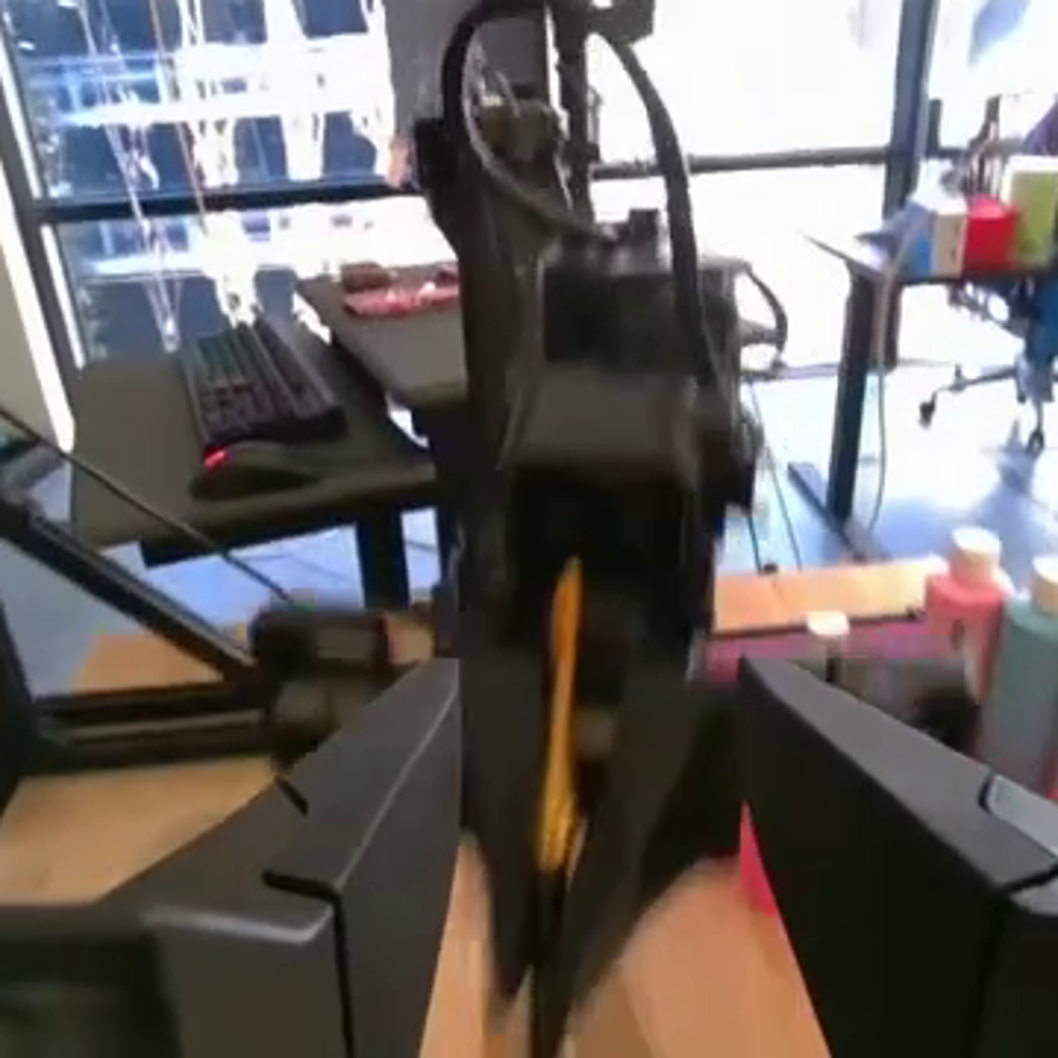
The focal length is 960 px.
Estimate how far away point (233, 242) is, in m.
3.385
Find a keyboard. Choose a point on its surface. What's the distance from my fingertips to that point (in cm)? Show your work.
Where the fingertips would meet: pixel (617, 692), depth ≈ 10.9 cm
Keyboard: pixel (260, 395), depth ≈ 108.4 cm
Ahead = object depth - fingertip depth = 108.4 - 10.9 = 97.5 cm
Right of the fingertips ≈ -31.1 cm
Down from the fingertips ≈ -17.1 cm
Distance = √(ahead² + right² + down²) = √(97.5² + (-31.1)² + (-17.1)²) = 103.8 cm
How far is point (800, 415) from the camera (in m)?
3.390
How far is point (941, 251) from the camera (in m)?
2.072
